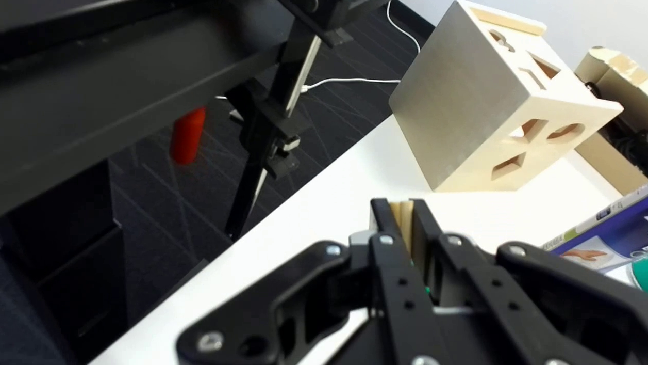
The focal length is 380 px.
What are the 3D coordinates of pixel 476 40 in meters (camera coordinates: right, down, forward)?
(0.146, -0.136, 0.360)

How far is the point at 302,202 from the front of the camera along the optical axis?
13.25 inches

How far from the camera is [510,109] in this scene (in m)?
0.325

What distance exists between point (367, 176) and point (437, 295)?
261 mm

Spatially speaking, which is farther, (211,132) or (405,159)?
(211,132)

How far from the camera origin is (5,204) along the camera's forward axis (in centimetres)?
11.8

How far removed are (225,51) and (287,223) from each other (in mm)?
166

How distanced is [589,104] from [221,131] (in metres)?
1.228

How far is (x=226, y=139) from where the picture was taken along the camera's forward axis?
138.9 cm

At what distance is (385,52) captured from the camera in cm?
226.0

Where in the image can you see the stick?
(405, 218)

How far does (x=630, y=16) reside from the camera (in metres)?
1.840

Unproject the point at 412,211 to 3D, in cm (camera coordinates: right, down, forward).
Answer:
(3.7, 1.2, 15.8)

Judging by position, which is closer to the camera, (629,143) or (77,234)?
(77,234)

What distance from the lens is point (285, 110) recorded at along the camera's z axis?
0.234 m

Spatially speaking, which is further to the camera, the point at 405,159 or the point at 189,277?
the point at 189,277

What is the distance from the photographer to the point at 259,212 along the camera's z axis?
1246 mm

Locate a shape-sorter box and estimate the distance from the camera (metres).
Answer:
[459,99], 0.376 metres

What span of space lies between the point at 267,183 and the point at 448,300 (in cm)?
123.4
